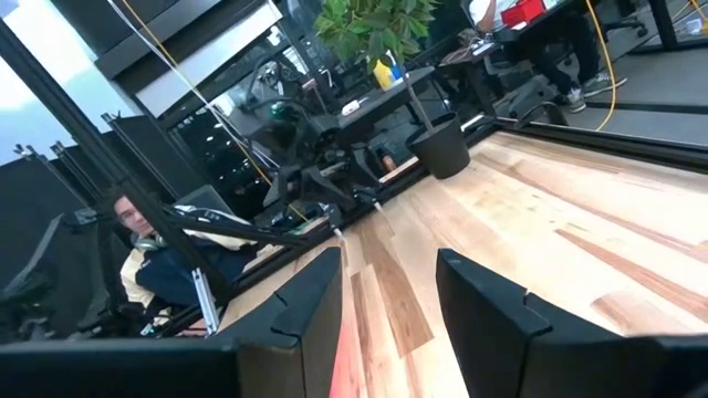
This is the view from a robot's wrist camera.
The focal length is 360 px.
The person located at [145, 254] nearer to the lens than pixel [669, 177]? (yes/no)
No.
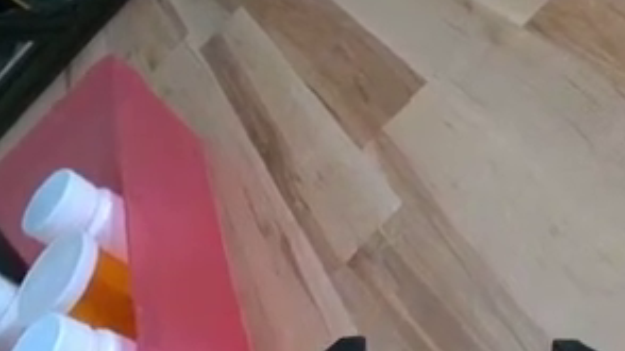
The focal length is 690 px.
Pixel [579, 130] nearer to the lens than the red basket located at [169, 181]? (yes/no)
Yes.
